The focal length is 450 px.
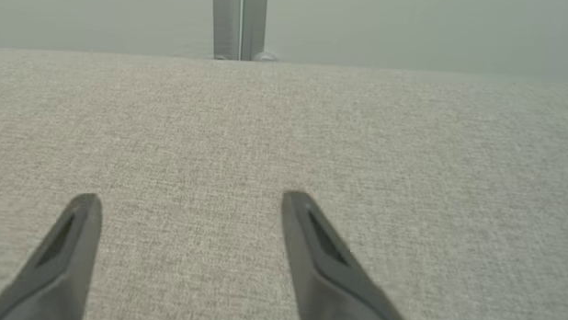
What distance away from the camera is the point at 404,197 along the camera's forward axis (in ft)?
0.680

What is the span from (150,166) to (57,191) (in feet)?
0.143

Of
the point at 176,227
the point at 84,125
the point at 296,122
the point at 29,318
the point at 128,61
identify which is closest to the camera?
the point at 29,318

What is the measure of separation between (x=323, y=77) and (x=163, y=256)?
0.646 ft

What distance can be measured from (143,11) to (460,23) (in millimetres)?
416

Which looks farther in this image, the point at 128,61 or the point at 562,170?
the point at 128,61

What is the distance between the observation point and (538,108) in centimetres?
30.3

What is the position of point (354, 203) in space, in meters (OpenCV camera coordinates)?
(0.028, 0.018, 0.199)

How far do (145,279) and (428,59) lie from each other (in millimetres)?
598

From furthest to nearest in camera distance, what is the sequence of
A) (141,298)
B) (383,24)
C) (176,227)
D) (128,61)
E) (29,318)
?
1. (383,24)
2. (128,61)
3. (176,227)
4. (141,298)
5. (29,318)

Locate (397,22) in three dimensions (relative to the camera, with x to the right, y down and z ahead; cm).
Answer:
(14.2, -17.9, 64.2)

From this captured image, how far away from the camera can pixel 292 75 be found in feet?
1.051

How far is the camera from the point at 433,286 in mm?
168

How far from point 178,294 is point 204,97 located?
0.149m

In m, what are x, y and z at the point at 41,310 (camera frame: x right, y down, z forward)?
(-0.040, 0.025, 0.068)

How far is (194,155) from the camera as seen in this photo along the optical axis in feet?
0.699

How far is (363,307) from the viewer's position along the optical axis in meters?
0.079

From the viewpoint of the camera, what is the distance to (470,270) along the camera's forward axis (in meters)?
0.177

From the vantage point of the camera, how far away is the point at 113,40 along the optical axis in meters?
0.641

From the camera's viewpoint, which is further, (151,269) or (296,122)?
(296,122)

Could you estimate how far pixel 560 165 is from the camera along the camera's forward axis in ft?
0.798

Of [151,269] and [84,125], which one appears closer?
[151,269]

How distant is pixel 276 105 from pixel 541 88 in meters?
0.185
